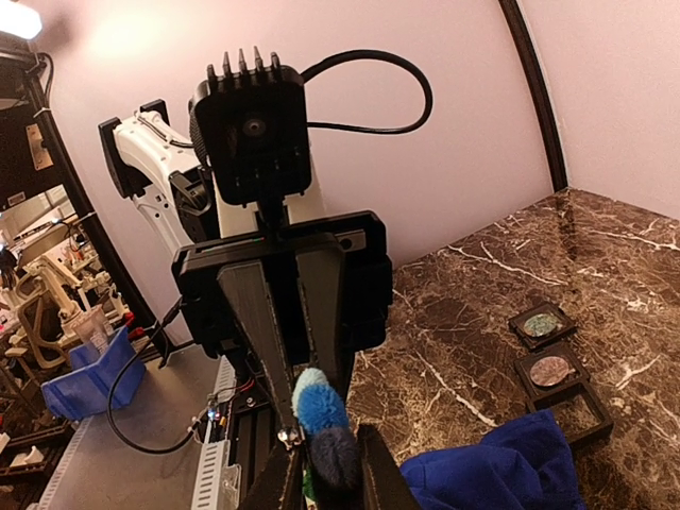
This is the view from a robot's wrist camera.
**Question:** Guess how far the surface at (x=465, y=202) is from the lens. [centimeters] No need to be exact. Say it as you would aloud.
**Answer:** Seventy-three centimetres.

**Question:** How far does the camera sit from the surface at (x=508, y=251) (centimeters)? No need to be exact. Say it as you would aloud.
**Answer:** Sixty centimetres.

**Question:** For this image, determine the depth of the surface at (x=444, y=255). [centimeters] No need to be exact. Say it as you would aloud.
**Answer:** Sixty-nine centimetres.

**Question:** distance from camera to the surface at (x=647, y=239) (centimeters)? No need to be exact. Say it as you would aloud.
**Answer:** Forty-four centimetres.

**Question:** What distance separates the surface at (x=543, y=458) from the camera (centimeters)? No need to be exact. Say it as you would aloud.
**Answer:** Twenty-four centimetres.

**Question:** please estimate depth for the surface at (x=608, y=281)
[centimeters] No need to be exact. Say it as you would aloud.
**Answer:** Forty-one centimetres.

**Question:** i need the depth for the surface at (x=47, y=333)
[centimeters] No need to be exact. Say it as you would aloud.
**Answer:** Two hundred five centimetres.

